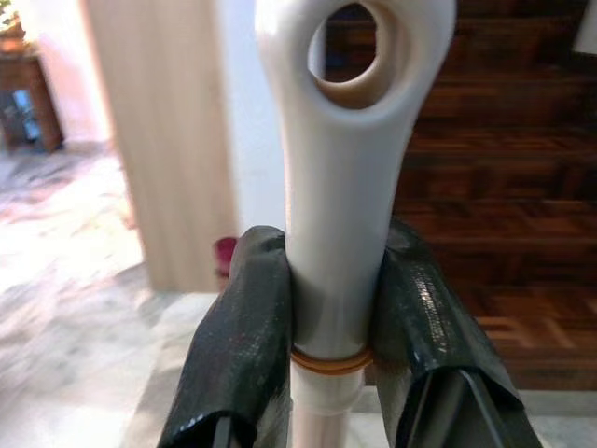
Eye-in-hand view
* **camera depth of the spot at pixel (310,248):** 7.2 cm.
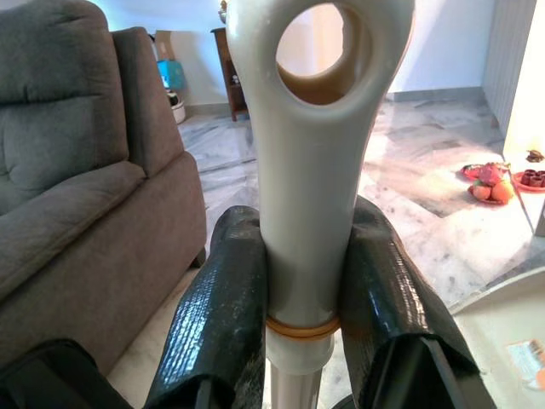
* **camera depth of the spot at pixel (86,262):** 77.3 cm.
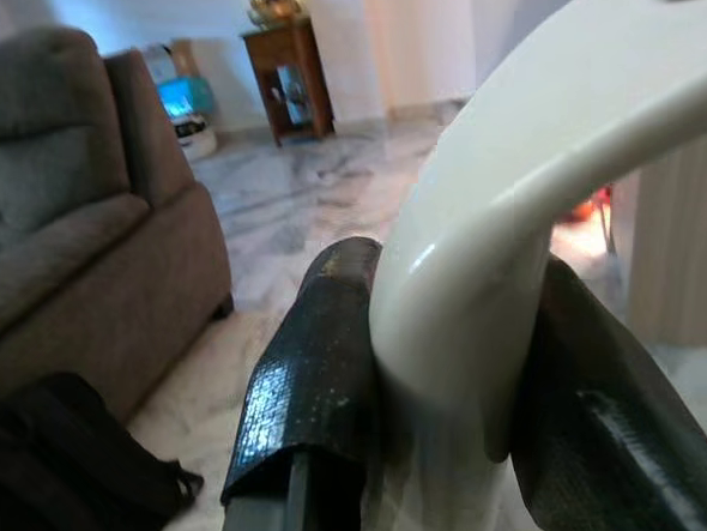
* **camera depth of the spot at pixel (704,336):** 102.0 cm.
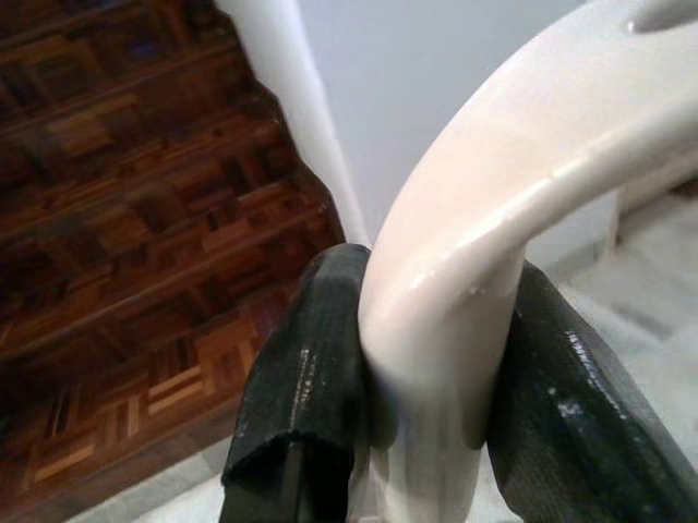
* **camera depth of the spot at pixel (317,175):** 91.8 cm.
